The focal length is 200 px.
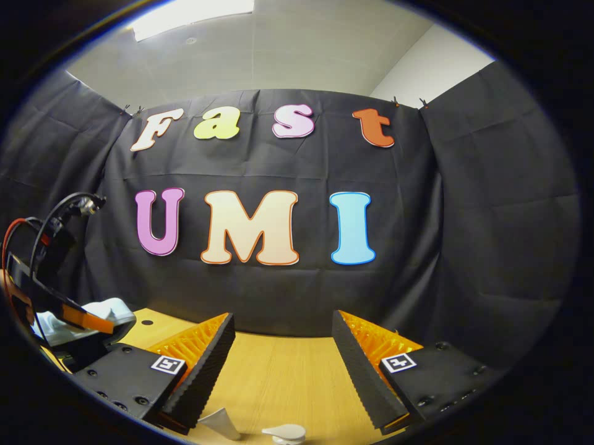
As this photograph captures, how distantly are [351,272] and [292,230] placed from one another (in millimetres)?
301

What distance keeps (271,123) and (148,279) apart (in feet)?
3.409

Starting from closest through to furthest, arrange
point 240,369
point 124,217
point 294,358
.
1. point 240,369
2. point 294,358
3. point 124,217

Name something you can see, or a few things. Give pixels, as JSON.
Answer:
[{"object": "suitcase", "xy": [103, 308]}]

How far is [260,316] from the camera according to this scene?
2.309 ft

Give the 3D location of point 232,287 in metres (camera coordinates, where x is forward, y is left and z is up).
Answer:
(0.711, 0.252, -0.291)

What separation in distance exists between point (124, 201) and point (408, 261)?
141.3 cm

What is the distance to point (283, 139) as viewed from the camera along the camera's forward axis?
0.852 meters

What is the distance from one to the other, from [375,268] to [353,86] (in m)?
2.748

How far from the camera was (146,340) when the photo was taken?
419mm

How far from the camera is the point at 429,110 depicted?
2.674 feet

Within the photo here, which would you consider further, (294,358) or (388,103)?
(388,103)

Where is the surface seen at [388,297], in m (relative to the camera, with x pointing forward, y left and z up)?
(0.749, -0.407, -0.370)

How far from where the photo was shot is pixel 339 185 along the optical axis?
81.4 cm

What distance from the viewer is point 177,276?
2.285 ft

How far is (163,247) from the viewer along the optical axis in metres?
0.699

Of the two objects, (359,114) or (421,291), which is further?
(359,114)

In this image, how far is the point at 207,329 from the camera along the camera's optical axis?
11.2cm
